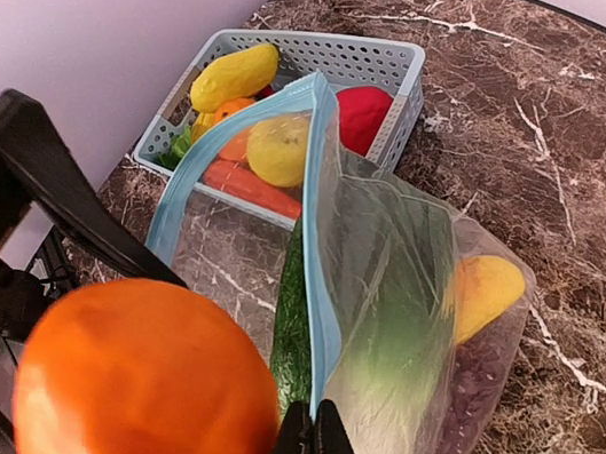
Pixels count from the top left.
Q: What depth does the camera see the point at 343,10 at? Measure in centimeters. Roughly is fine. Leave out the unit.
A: 52
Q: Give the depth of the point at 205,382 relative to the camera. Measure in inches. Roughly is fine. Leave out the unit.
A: 3
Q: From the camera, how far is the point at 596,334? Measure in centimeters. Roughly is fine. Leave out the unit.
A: 26
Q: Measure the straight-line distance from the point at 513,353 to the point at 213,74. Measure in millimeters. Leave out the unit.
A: 422
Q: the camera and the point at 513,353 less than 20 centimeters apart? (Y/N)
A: N.
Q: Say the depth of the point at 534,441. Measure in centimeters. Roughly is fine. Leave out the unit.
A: 25
